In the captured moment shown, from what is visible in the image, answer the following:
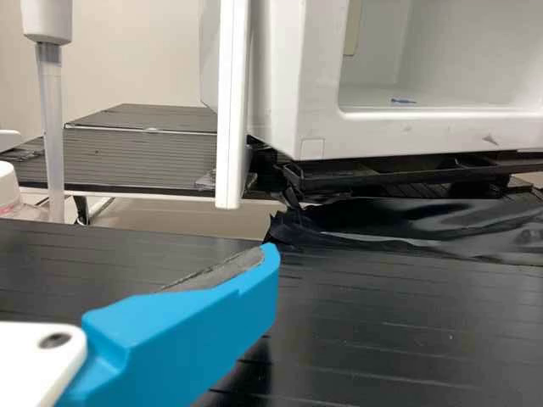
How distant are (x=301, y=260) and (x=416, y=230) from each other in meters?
0.136

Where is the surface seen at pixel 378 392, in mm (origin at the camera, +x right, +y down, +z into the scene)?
(48, 84, 171)

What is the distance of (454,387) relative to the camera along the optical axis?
0.175 meters

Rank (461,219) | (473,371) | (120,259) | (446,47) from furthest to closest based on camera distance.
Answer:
(446,47) → (461,219) → (120,259) → (473,371)

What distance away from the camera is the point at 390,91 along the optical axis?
0.566 meters

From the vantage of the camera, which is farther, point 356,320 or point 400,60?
point 400,60

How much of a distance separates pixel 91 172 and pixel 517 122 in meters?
0.435

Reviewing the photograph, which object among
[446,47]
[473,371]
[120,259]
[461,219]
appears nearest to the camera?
[473,371]

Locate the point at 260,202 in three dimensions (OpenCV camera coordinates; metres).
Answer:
(-0.011, -0.001, 0.391)

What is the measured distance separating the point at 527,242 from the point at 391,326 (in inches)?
7.26

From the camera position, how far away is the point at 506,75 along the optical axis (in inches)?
17.32

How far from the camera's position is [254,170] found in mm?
417

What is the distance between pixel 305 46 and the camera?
28.0cm

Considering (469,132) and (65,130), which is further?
(65,130)

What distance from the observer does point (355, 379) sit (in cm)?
17.7

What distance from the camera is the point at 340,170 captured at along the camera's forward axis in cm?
35.1

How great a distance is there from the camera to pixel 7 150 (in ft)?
1.529

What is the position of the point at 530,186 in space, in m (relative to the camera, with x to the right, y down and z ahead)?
(0.287, -0.018, 0.425)

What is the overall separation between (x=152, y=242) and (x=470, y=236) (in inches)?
10.48

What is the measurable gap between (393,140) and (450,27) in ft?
0.937

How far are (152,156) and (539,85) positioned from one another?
0.449 meters

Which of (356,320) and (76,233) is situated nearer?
(356,320)

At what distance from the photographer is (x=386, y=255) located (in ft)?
0.926
